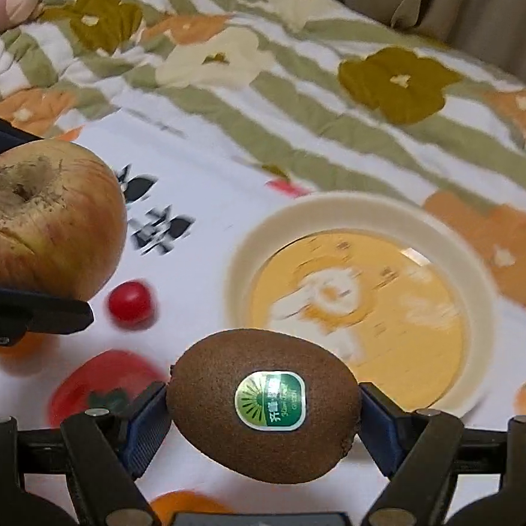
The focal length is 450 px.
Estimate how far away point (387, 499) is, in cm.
6.3
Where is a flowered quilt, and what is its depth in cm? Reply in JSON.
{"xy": [280, 79], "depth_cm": 82.7}
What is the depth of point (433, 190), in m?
0.665
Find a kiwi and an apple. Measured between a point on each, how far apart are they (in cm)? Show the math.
Kiwi: pixel (267, 404), depth: about 11.5 cm
Apple: pixel (40, 220), depth: about 13.5 cm
Difference across the image: about 9.1 cm
Depth difference = 13.5 - 11.5 = 2.0 cm
Distance = sqrt(difference across the image^2 + depth difference^2) = sqrt(9.1^2 + 2.0^2) = 9.3 cm
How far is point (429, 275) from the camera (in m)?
0.333
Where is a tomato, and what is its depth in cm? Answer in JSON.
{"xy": [110, 371], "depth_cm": 28.7}
